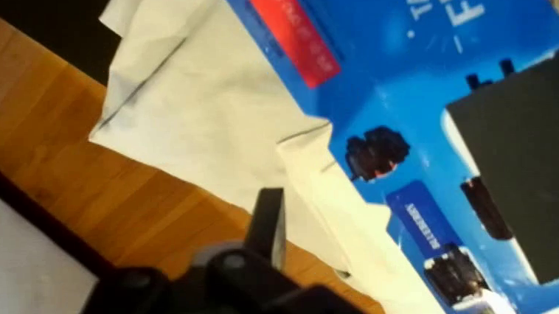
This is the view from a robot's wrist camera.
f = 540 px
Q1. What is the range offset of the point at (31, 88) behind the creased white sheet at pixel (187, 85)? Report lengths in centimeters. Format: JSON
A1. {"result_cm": 113.6}

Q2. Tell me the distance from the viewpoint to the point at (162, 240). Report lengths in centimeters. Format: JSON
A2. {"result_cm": 159.3}

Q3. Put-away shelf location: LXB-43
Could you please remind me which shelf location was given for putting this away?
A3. Shelf location LXB-43

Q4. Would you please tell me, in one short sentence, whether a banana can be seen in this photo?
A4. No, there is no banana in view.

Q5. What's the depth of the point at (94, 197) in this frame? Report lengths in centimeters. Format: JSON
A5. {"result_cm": 156.8}

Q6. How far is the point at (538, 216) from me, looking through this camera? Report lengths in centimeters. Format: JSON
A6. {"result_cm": 20.7}

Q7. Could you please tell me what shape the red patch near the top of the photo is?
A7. The red patch is roughly rectangular.

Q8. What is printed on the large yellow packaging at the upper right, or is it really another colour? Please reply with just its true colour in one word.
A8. Blue

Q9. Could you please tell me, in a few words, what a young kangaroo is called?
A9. A joey

